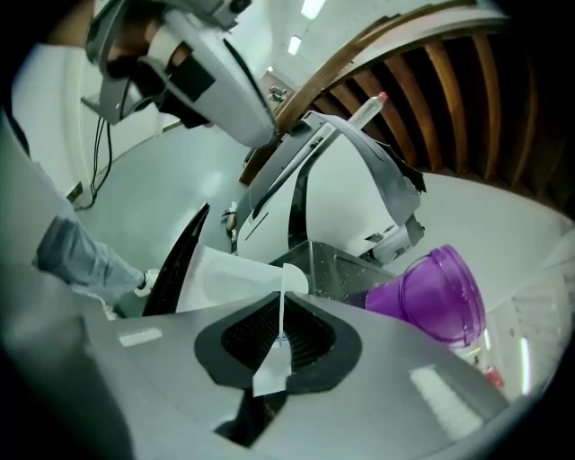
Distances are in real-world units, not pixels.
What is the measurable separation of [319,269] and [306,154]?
0.454 metres

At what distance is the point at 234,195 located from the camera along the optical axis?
156.5 cm

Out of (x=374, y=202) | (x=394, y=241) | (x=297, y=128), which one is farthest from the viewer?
(x=394, y=241)

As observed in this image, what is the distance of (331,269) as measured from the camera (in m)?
0.186

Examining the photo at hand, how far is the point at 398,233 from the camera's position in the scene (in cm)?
75.4

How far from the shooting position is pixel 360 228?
1.316ft

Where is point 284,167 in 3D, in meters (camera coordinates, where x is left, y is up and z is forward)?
(0.006, 0.266, 0.580)

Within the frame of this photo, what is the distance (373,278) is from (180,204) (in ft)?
4.846

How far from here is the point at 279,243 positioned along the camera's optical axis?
0.554 m

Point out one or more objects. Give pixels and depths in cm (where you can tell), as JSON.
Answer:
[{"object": "white detergent drawer", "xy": [216, 278]}, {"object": "dark counter", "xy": [346, 270], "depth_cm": 20.9}, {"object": "white scoop", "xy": [280, 306]}]

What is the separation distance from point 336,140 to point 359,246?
39.3 centimetres

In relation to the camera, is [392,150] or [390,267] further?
[390,267]

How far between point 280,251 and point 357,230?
0.994 ft

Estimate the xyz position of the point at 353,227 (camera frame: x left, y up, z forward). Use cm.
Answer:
(-21.4, -0.3, 40.2)

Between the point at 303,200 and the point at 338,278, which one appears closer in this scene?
the point at 338,278

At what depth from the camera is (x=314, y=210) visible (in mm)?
437

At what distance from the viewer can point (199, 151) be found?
5.237 feet

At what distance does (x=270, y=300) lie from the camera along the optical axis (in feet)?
0.305
